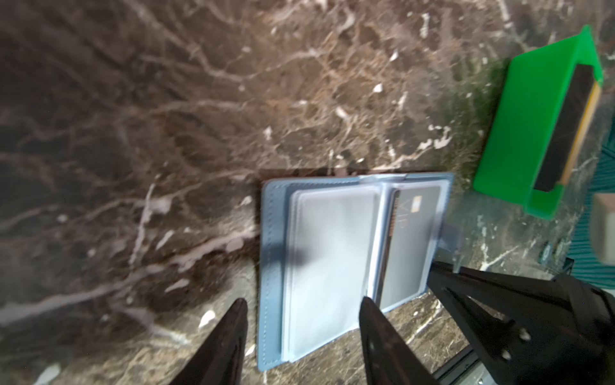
From the lens, the black VIP credit card located at (412, 239) is about 15.9 centimetres away.
The estimated depth of the green tray located at (519, 126) from the camera is 17.5 centimetres.
Comparing the spot at (460, 370) with the spot at (245, 260), the nearer to the camera is the spot at (245, 260).
